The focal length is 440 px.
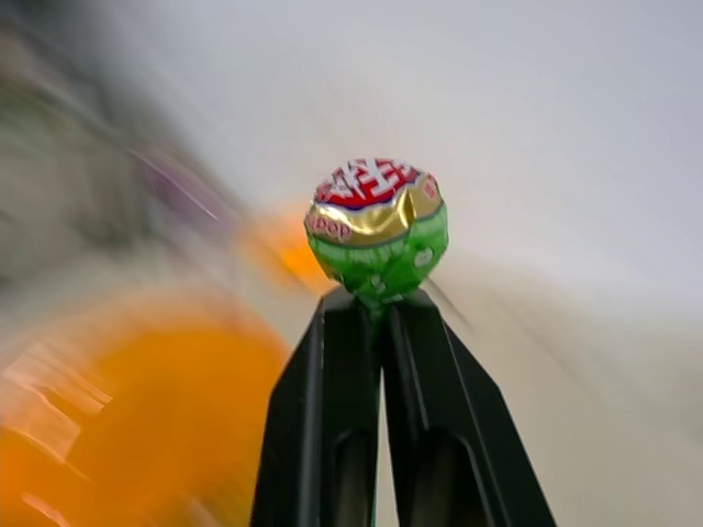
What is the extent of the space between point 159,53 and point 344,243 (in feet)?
3.023

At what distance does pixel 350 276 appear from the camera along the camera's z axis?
0.076 meters

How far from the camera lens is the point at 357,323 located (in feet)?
0.242

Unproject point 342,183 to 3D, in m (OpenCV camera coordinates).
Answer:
(-0.001, -0.015, 0.081)

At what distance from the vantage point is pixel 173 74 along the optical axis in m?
0.826

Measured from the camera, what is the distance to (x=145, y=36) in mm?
826

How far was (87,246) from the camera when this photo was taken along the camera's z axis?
807 mm

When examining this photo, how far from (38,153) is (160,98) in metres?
0.244

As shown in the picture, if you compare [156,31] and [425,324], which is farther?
[156,31]

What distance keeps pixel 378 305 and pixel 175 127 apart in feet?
2.969

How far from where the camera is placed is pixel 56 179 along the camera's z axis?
0.799m

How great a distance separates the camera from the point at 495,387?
0.217ft

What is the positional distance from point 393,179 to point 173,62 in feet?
2.922

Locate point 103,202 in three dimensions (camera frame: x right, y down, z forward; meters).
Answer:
(-0.457, -0.115, 0.814)

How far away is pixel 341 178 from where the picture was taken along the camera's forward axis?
0.271ft

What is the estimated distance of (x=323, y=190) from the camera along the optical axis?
0.083 metres

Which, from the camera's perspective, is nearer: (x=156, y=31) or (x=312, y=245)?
(x=312, y=245)

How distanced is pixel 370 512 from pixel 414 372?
2.3cm

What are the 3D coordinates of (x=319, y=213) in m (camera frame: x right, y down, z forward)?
(-0.005, -0.009, 0.080)

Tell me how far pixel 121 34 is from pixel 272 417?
1.019 meters
